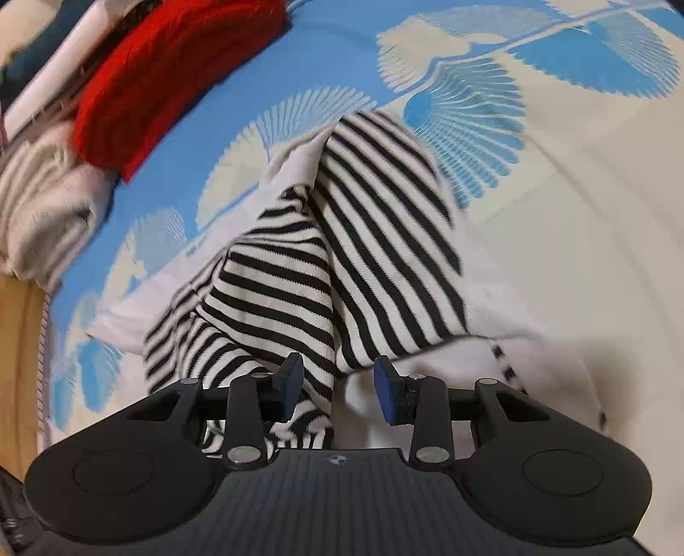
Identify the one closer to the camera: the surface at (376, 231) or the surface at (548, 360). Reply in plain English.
The surface at (548, 360) is closer.
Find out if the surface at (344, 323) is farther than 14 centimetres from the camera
Yes
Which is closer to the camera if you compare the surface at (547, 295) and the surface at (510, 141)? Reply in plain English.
Should be the surface at (547, 295).
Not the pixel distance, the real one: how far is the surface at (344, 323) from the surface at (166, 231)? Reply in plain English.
Roughly 36.6 centimetres.
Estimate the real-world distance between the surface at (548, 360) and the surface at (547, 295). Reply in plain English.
Estimated: 4.2 centimetres.
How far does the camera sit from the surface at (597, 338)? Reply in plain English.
Depth: 14.6 centimetres.
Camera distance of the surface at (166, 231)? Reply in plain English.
43.7 centimetres or so.
